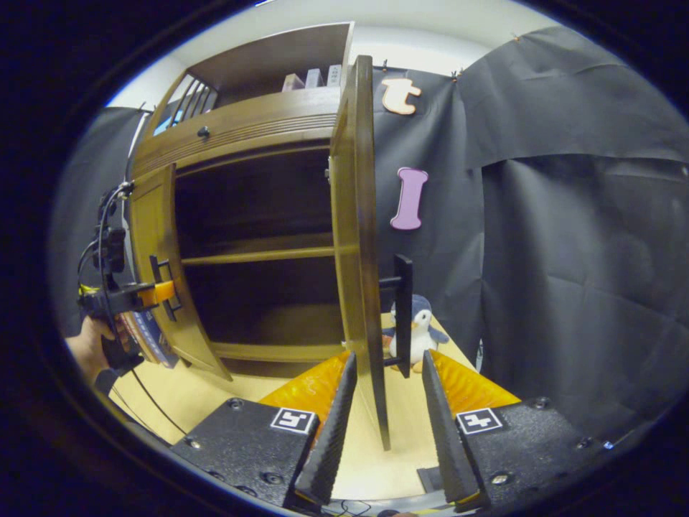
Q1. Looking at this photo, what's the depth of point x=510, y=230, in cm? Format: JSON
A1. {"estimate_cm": 66.9}

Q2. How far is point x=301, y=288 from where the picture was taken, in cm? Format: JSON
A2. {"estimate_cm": 78.6}

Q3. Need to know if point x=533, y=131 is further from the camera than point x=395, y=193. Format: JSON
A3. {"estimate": false}

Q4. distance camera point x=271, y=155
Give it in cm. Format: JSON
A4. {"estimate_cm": 36.8}

